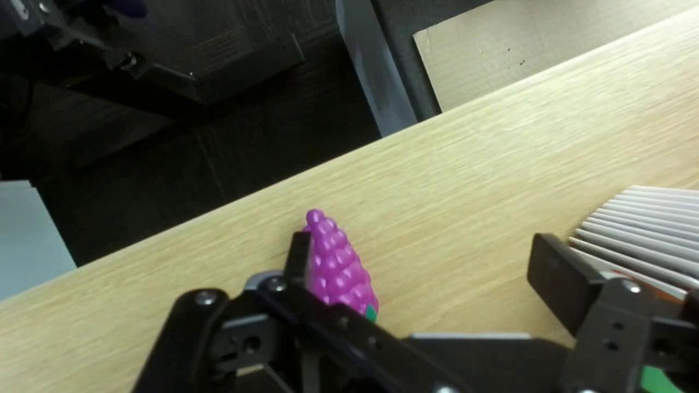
1. Quick one: depth of the grapes at (343, 267)? Report lengths in cm. Round it. Answer in a sentence.
I'd estimate 23 centimetres.
2. Distance of point (295, 91) from camera < 82 centimetres?
no
3. So which is further, point (86, 239) or point (498, 301)? Answer in a sentence.
The more distant is point (86, 239).
4. What's the camera's distance to point (152, 42)? Report lengths in cm. Round it. Tell me briefly.
103 centimetres from the camera.
5. dist point (86, 239) to the grapes at (343, 267)? Report lengths in cm. Round it. Tell me briefly.
111 centimetres or so.
6. What is the distance between the camera and point (173, 197)? Report lengths in cm. Round it. Tell me briefly.
Depth: 108 centimetres.
